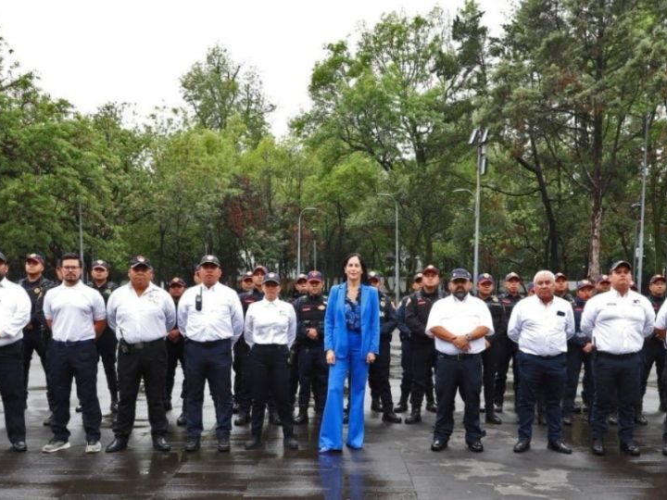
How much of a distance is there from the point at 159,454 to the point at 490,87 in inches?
1010

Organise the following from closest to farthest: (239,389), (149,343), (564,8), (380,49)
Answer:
(149,343) < (239,389) < (564,8) < (380,49)

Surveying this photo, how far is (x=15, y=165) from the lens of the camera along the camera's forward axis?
110ft

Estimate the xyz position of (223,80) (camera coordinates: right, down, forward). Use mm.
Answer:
(-7934, -12289, 60736)

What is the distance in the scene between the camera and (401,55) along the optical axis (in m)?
47.9

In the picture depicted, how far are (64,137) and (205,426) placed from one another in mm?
28751

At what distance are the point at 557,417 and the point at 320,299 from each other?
300 centimetres

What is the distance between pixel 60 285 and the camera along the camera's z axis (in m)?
8.57

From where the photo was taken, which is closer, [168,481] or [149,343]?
[168,481]

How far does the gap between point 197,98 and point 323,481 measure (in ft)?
182

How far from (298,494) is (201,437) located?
2713 mm

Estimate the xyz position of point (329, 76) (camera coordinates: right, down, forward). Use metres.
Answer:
(-0.24, -10.19, 49.28)

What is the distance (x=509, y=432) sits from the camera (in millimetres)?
9347

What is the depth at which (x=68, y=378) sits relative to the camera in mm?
8201

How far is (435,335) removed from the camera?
8.40 meters

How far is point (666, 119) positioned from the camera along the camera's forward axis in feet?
115

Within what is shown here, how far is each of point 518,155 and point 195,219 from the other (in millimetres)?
20371

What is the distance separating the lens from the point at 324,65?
162ft

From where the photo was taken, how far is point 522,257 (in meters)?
50.8

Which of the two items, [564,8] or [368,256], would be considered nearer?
[564,8]

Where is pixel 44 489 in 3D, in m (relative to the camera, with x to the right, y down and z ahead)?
(-2.25, 1.87, 6.56)

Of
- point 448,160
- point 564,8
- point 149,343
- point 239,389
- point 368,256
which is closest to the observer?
point 149,343

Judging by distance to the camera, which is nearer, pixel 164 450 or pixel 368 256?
pixel 164 450
